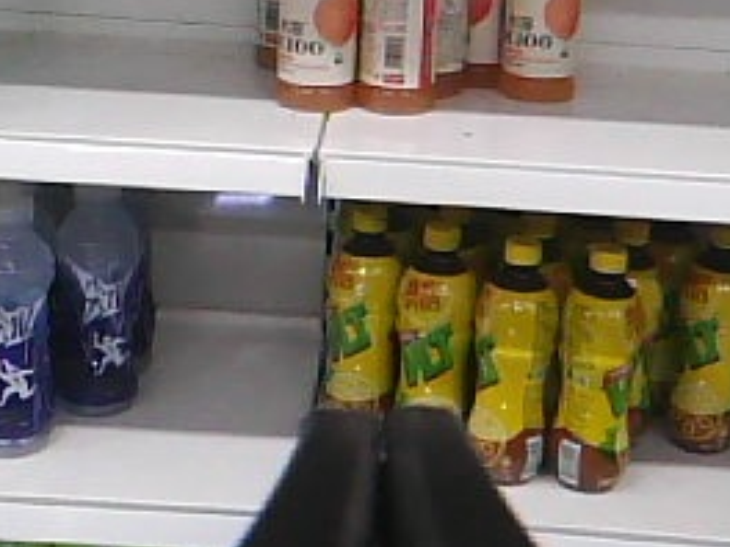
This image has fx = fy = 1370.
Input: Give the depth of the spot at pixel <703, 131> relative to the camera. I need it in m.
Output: 1.082 m.
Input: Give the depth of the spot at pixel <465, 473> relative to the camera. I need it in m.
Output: 0.104 m.
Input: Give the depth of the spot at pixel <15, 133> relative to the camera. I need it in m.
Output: 0.991 m.
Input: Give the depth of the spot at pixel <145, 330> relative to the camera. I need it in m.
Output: 1.282 m.
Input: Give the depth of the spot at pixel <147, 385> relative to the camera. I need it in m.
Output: 1.274 m.
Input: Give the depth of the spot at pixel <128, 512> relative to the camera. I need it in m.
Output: 1.098 m.
